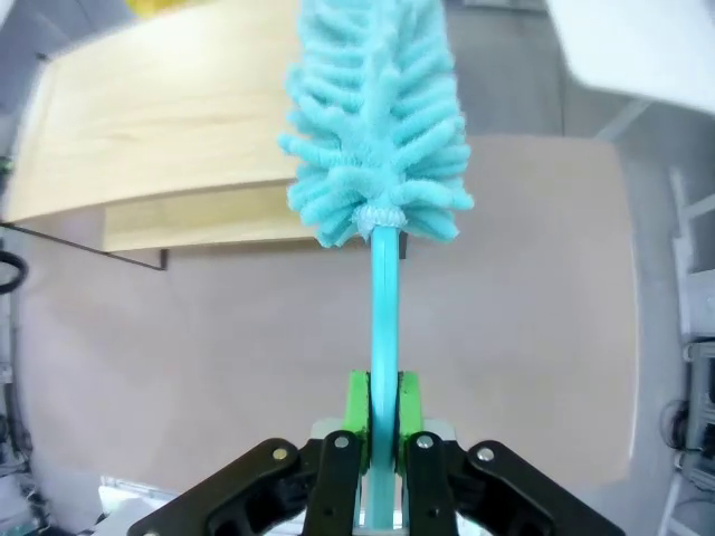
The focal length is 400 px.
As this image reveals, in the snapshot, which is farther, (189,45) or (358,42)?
(189,45)

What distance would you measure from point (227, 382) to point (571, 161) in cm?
66.9

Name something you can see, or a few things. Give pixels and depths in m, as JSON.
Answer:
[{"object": "top board", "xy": [169, 124], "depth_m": 0.285}]

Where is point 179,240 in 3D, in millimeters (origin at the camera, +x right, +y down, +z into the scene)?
(-218, -44, 463)

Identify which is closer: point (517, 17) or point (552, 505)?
point (552, 505)

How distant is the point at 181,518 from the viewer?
75 mm

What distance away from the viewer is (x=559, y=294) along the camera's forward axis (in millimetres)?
570

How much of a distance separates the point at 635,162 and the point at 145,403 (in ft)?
6.133

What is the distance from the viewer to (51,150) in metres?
0.296

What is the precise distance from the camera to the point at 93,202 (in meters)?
0.284

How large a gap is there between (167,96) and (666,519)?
2.236 m

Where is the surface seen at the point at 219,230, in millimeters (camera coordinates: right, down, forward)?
(-162, -55, 459)

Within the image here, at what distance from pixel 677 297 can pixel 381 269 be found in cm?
178.4

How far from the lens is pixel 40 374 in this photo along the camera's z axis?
0.640 m

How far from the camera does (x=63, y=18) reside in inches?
45.42

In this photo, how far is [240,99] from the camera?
28.1 cm

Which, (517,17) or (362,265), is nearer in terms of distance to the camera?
(362,265)

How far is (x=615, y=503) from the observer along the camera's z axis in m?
1.256
